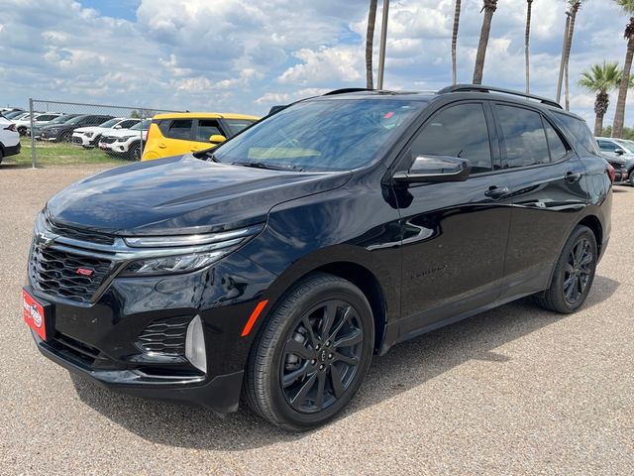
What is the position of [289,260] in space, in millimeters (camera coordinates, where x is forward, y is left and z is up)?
(2703, 128, -105)

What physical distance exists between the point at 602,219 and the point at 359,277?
3.15 meters

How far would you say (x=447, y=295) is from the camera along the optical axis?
364 cm

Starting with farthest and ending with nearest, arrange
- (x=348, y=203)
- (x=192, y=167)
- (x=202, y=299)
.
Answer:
1. (x=192, y=167)
2. (x=348, y=203)
3. (x=202, y=299)

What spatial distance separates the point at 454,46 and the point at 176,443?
36.3m

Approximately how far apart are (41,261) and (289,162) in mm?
1508

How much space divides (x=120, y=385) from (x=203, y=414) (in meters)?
0.70

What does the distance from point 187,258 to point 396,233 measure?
48.2 inches

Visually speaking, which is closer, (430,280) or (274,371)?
(274,371)

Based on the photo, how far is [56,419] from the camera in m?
3.02

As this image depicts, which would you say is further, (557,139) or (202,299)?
(557,139)

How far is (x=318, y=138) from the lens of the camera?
12.2 ft

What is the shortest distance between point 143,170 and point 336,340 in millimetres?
1621

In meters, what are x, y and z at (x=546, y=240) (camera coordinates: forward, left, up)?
(4.50, -1.79, -0.02)

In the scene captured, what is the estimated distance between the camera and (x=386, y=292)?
3229 millimetres

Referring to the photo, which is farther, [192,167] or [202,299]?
[192,167]

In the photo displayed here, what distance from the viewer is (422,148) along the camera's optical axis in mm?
3518

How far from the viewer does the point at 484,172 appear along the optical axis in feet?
12.9

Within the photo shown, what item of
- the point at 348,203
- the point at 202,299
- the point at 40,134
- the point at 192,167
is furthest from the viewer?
the point at 40,134

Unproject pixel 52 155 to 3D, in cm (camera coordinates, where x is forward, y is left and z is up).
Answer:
(2006, 924, 288)

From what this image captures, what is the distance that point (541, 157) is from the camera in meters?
4.52

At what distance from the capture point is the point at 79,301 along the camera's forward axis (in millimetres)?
2637

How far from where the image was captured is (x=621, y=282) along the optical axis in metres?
6.31
